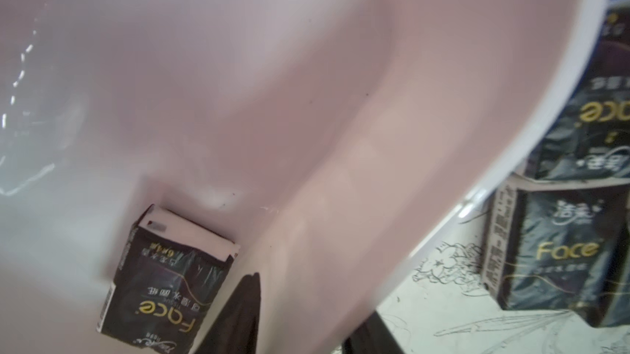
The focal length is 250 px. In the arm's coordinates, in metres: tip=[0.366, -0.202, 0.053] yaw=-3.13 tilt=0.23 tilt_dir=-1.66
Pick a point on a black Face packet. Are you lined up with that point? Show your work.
Black Face packet: pixel (176, 262)
Where the gripper would land: (301, 290)
Gap right in the image ≈ -0.054 m
Gap up in the image ≈ 0.001 m
Image right, in the arm's axes = (cos(yaw), sin(yaw)) = (cos(-3.13), sin(-3.13)) = (-1.000, -0.012)
Image up, in the arm's axes = (-sin(yaw), cos(yaw)) = (0.012, -1.000)
Move = gap right · image right + gap up · image up = -0.054 · (-1.000, -0.012) + 0.001 · (0.012, -1.000) = (0.054, 0.000) m
Goal = tip + move = (0.366, -0.202) + (0.054, 0.000) = (0.420, -0.202) m
Length of the move = √(0.054² + 0.000²) = 0.054 m
Lined up (within 0.02 m)? 0.054 ≥ 0.02, so no
